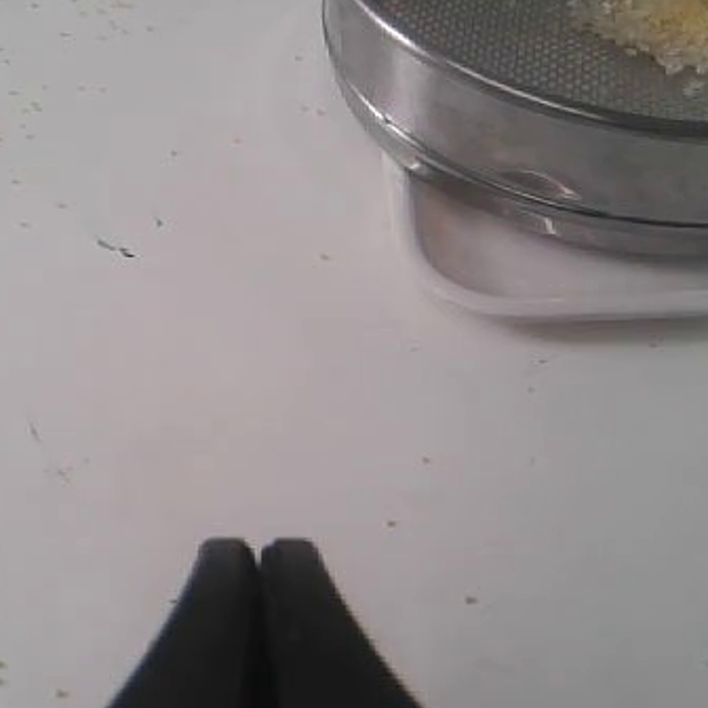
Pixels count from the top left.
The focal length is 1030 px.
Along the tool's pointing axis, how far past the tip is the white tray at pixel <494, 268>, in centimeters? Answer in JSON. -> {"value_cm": 19.2}
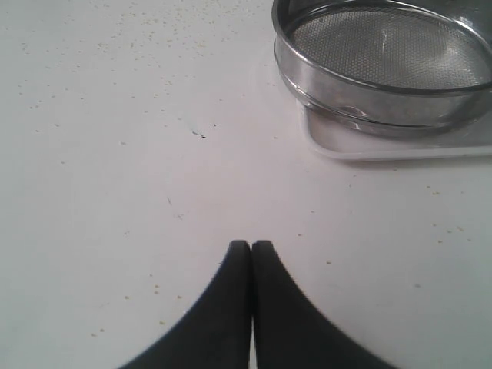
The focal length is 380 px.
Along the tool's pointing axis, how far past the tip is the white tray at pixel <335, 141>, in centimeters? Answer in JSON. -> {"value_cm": 19.3}
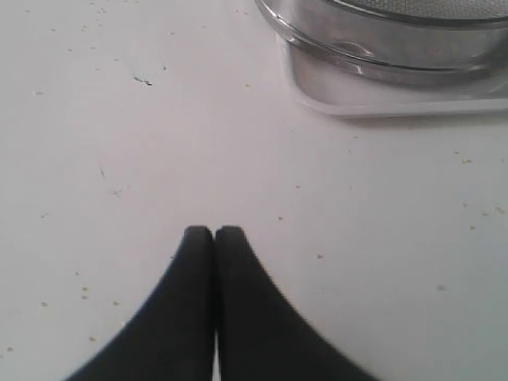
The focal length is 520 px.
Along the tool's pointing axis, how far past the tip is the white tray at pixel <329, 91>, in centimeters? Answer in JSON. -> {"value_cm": 19.3}
